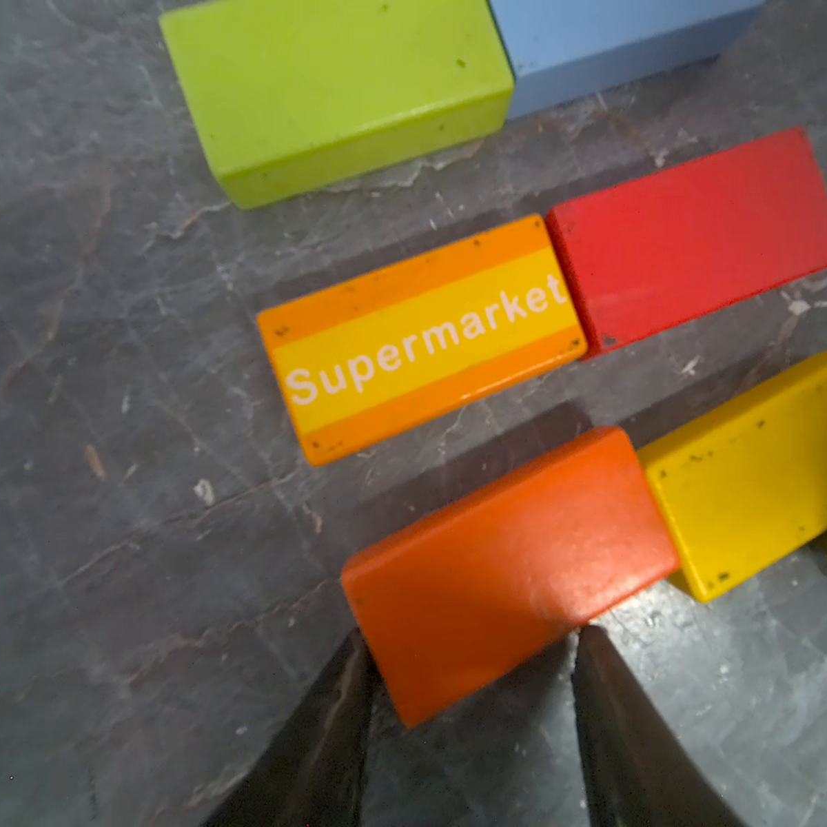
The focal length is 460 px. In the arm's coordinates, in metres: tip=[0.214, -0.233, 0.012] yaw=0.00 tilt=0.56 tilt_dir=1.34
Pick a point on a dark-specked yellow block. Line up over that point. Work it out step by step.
Dark-specked yellow block: at (783, 466)
Spot straight below the gripper: (470, 661)
Error right in the image ≈ 0.065 m
Error up in the image ≈ 0.037 m
Image right, in the arm's axes = (cos(yaw), sin(yaw)) = (cos(0.00), sin(0.00)) = (1.000, 0.000)
Image up, in the arm's axes = (-sin(yaw), cos(yaw)) = (0.000, 1.000)
Move = error right · image right + error up · image up = 0.065 · (1.000, 0.000) + 0.037 · (0.000, 1.000) = (0.065, 0.037) m
New position = tip + move = (0.214, -0.233) + (0.065, 0.037) = (0.279, -0.196) m
Length of the move = √(0.065² + 0.037²) = 0.075 m
Lined up already (within 0.02 m)? 0.075 ≥ 0.02, so no
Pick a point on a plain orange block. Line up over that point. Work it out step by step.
Plain orange block: at (510, 573)
Spot straight below the gripper: (470, 661)
Error right in the image ≈ 0.006 m
Error up in the image ≈ 0.019 m
Image right, in the arm's axes = (cos(yaw), sin(yaw)) = (cos(0.00), sin(0.00)) = (1.000, 0.000)
Image up, in the arm's axes = (-sin(yaw), cos(yaw)) = (0.000, 1.000)
Move = error right · image right + error up · image up = 0.006 · (1.000, 0.000) + 0.019 · (0.000, 1.000) = (0.006, 0.019) m
New position = tip + move = (0.214, -0.233) + (0.006, 0.019) = (0.220, -0.214) m
Length of the move = √(0.006² + 0.019²) = 0.01992 m
Lined up already (within 0.02 m)? 0.01992 < 0.02, so yes
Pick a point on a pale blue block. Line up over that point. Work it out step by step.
Pale blue block: at (610, 43)
Spot straight below the gripper: (470, 661)
Error right in the image ≈ 0.029 m
Error up in the image ≈ 0.119 m
Image right, in the arm's axes = (cos(yaw), sin(yaw)) = (cos(0.00), sin(0.00)) = (1.000, 0.000)
Image up, in the arm's axes = (-sin(yaw), cos(yaw)) = (0.000, 1.000)
Move = error right · image right + error up · image up = 0.029 · (1.000, 0.000) + 0.119 · (0.000, 1.000) = (0.029, 0.119) m
New position = tip + move = (0.214, -0.233) + (0.029, 0.119) = (0.243, -0.114) m
Length of the move = √(0.029² + 0.119²) = 0.122 m
Lined up already (within 0.02 m)? 0.122 ≥ 0.02, so no
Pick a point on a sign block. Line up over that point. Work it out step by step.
Sign block: at (417, 344)
Spot straight below the gripper: (470, 661)
Error right in the image ≈ -0.011 m
Error up in the image ≈ 0.060 m
Image right, in the arm's axes = (cos(yaw), sin(yaw)) = (cos(0.00), sin(0.00)) = (1.000, 0.000)
Image up, in the arm's axes = (-sin(yaw), cos(yaw)) = (0.000, 1.000)
Move = error right · image right + error up · image up = -0.011 · (1.000, 0.000) + 0.060 · (0.000, 1.000) = (-0.011, 0.060) m
New position = tip + move = (0.214, -0.233) + (-0.011, 0.060) = (0.203, -0.173) m
Length of the move = √((-0.011)² + 0.060²) = 0.061 m
Lined up already (within 0.02 m)? 0.061 ≥ 0.02, so no
